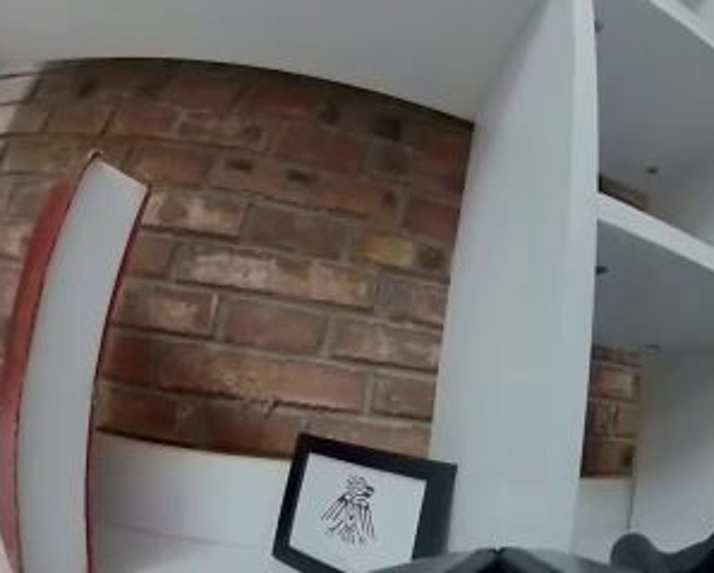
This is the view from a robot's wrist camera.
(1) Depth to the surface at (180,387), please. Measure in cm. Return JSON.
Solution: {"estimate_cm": 41.4}
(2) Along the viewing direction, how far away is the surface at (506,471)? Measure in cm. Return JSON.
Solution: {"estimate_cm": 14.6}
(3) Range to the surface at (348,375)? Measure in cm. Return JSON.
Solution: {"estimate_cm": 42.4}
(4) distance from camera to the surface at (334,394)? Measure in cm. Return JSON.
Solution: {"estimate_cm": 41.7}
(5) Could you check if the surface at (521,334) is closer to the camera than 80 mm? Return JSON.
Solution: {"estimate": false}
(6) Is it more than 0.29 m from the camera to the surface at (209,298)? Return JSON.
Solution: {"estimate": true}
